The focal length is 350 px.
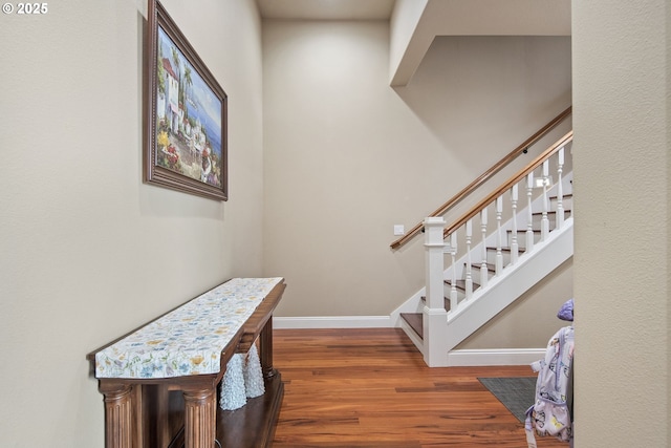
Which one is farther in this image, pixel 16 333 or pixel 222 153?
pixel 222 153

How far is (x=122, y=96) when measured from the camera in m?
1.11

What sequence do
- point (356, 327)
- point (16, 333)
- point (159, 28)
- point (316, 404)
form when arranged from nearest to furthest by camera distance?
point (16, 333), point (159, 28), point (316, 404), point (356, 327)

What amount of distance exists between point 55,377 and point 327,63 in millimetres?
3630

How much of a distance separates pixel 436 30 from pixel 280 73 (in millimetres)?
1744

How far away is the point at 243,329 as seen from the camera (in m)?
1.21

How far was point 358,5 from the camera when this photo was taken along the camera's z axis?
346 cm

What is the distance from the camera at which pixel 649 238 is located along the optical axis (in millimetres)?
680

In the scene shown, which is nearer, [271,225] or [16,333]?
[16,333]

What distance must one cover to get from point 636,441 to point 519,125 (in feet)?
12.1

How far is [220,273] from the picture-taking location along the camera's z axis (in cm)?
212

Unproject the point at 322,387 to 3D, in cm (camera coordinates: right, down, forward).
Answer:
(-9, 109, 232)

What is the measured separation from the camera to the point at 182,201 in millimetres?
1570

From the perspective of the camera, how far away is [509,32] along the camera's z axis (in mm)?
2777

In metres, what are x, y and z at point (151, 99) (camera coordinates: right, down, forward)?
(-0.66, -0.45, 1.25)

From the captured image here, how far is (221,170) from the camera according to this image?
7.02 feet

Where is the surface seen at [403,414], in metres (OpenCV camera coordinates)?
(0.39, 1.09, 1.98)

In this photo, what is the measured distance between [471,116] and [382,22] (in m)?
1.40

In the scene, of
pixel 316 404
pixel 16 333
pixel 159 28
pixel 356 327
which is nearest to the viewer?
pixel 16 333

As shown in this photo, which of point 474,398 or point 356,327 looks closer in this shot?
point 474,398

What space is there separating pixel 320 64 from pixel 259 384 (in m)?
3.18

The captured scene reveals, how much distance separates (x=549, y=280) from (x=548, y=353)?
1400 millimetres

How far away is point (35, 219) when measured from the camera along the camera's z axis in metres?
0.77
